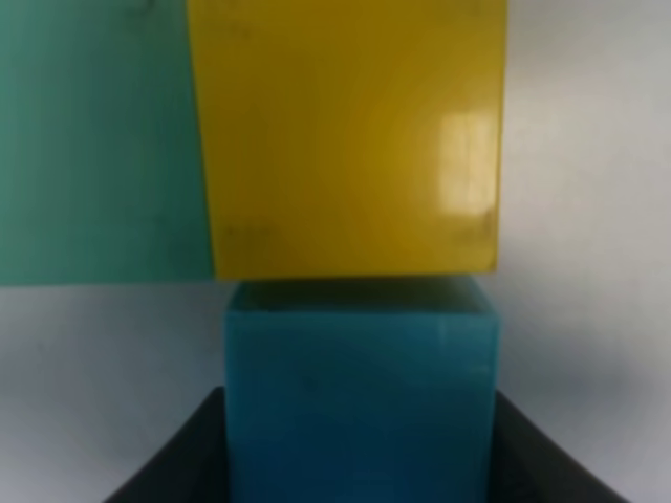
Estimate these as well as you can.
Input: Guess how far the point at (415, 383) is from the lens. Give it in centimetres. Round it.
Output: ~9 centimetres
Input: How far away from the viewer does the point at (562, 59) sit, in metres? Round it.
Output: ~0.12 metres
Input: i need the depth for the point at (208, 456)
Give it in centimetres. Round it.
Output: ~9 centimetres
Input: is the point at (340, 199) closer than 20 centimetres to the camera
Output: yes
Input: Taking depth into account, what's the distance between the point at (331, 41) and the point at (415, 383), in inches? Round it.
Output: ~2 inches
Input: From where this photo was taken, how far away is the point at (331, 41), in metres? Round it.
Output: ~0.08 metres
